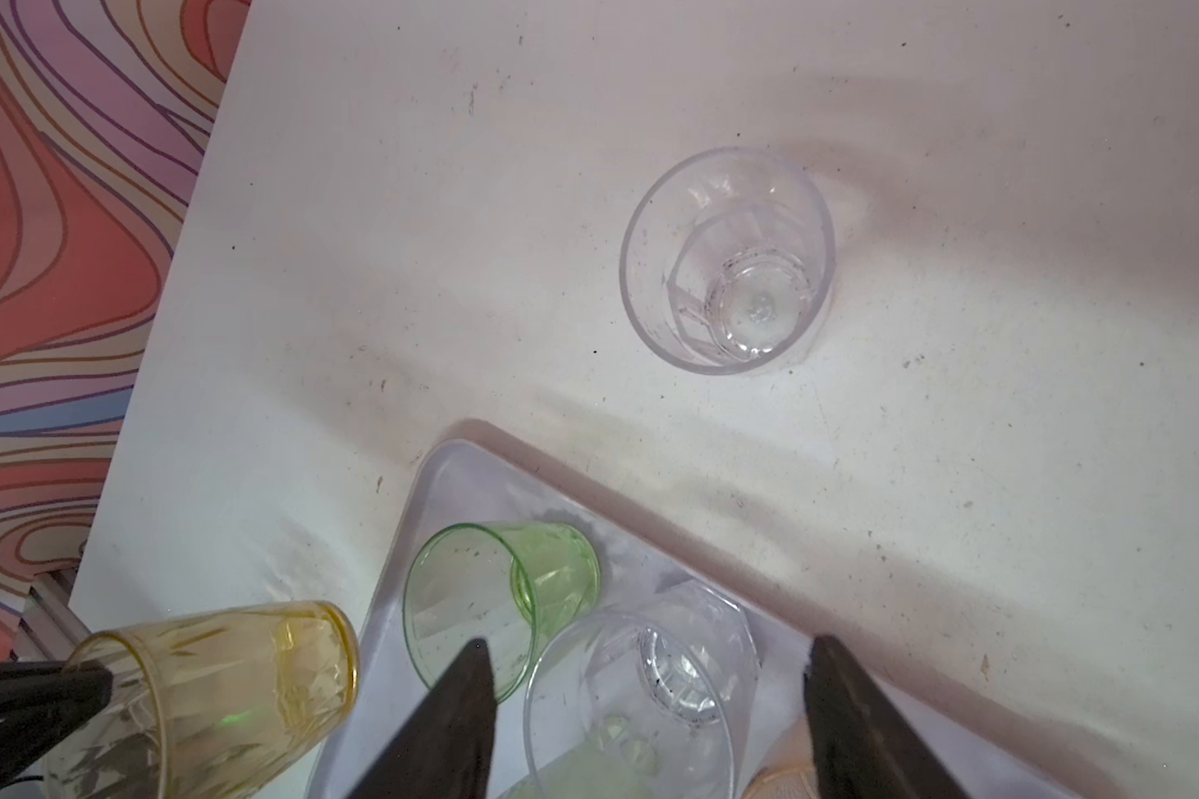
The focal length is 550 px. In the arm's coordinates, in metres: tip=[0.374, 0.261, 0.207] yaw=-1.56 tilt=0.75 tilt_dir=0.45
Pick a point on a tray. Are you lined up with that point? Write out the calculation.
Tray: pixel (473, 486)
Spot straight below the gripper: (795, 544)
Error right in the image ≈ -0.196 m
Error up in the image ≈ 0.023 m
Image right, in the arm's axes = (cos(yaw), sin(yaw)) = (cos(-1.56), sin(-1.56)) = (0.011, -1.000)
Image up, in the arm's axes = (-sin(yaw), cos(yaw)) = (1.000, 0.011)
Move = error right × image right + error up × image up = -0.196 × (0.011, -1.000) + 0.023 × (1.000, 0.011) = (0.021, 0.196) m
New position = tip + move = (0.374, 0.261) + (0.021, 0.196) = (0.395, 0.457) m
Length of the move = √(0.021² + 0.196²) = 0.197 m
Lined up (within 0.02 m)? 0.197 ≥ 0.02, so no
